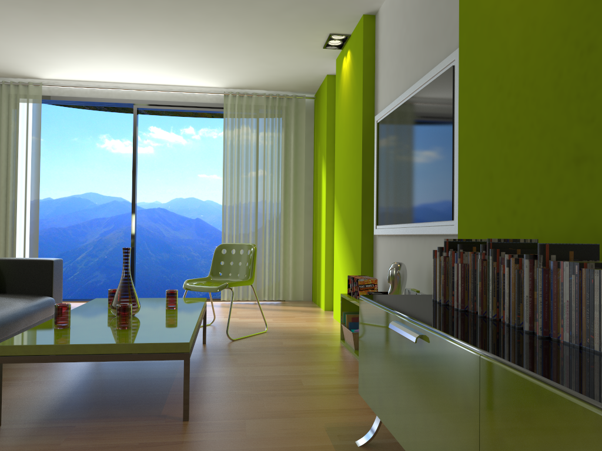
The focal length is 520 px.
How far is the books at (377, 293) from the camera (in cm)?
344.4
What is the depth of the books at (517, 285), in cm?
156.8
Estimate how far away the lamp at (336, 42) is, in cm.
483.3
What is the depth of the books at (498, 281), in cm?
160.6
